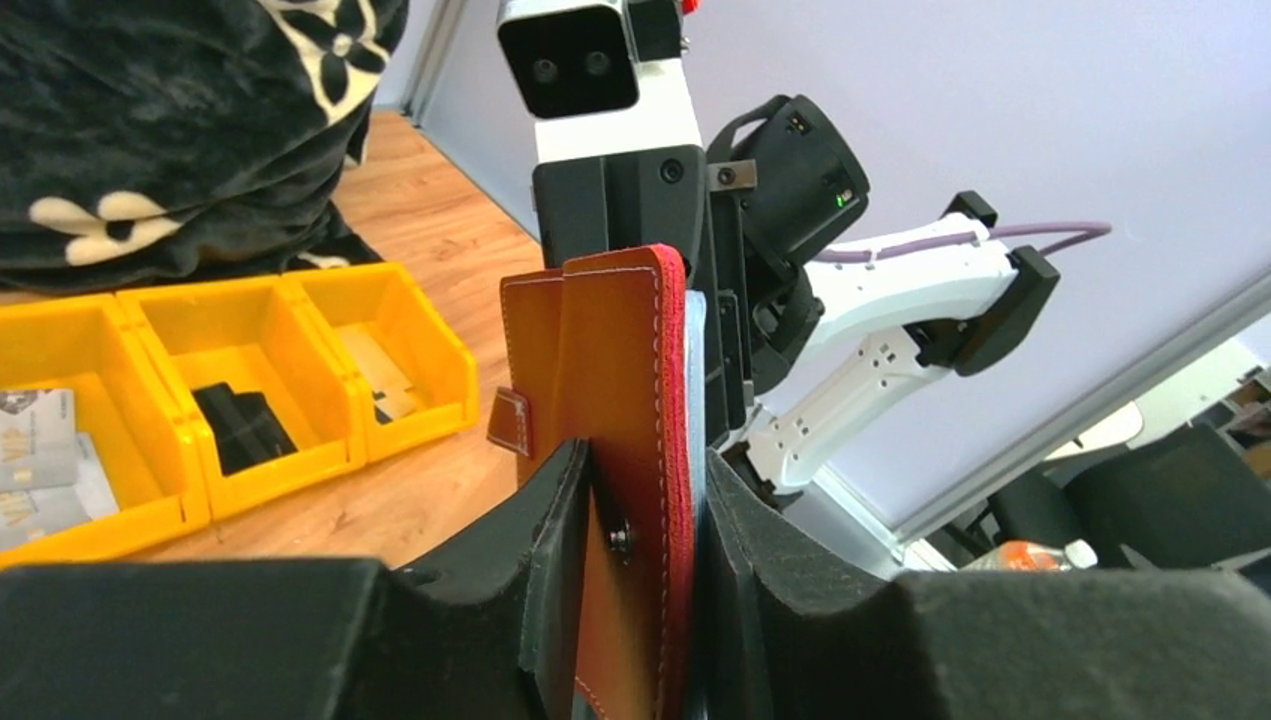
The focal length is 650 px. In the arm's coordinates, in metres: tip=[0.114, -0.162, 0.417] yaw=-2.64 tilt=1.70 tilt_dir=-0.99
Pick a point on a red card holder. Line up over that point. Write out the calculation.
Red card holder: at (610, 404)
Where the gripper would land: below the image
Error right in the image ≈ -0.019 m
Error up in the image ≈ -0.014 m, after correcting for the viewing angle (in raw pixels, the point is above the landing spot)
Image right, in the arm's axes = (cos(yaw), sin(yaw)) = (cos(-2.64), sin(-2.64)) = (-0.877, -0.481)
Image up, in the arm's axes = (-sin(yaw), cos(yaw)) = (0.481, -0.877)
Move = error right * image right + error up * image up = -0.019 * (-0.877, -0.481) + (-0.014) * (0.481, -0.877) = (0.010, 0.021) m
Target = tip + move = (0.114, -0.162) + (0.010, 0.021) = (0.124, -0.141) m
Length of the move = sqrt(0.010^2 + 0.021^2) = 0.023 m
Already lined up (within 0.02 m)? 0.023 >= 0.02, so no
